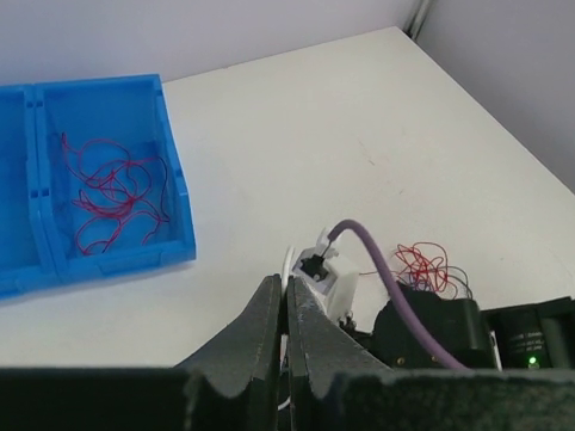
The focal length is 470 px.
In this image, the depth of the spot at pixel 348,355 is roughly 8 cm.
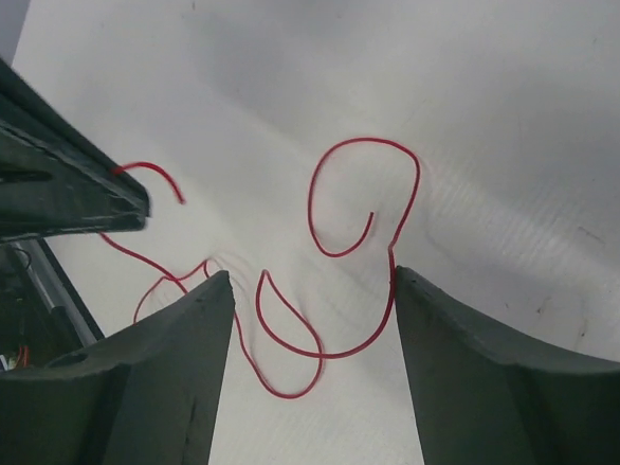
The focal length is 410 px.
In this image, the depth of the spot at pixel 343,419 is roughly 22 cm.
